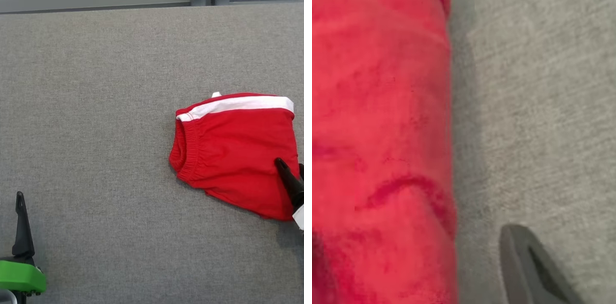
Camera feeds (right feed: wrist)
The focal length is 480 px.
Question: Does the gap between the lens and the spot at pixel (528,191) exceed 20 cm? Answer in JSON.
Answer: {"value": false}

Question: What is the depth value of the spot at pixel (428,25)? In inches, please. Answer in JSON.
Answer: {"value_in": 5.0}

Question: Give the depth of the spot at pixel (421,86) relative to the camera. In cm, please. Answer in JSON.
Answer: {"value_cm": 11.5}

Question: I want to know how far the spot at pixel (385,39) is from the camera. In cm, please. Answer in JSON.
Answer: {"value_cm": 11.6}

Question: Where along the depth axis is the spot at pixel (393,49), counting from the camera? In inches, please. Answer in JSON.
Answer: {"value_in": 4.6}

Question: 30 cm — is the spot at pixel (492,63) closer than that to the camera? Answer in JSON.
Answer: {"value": true}

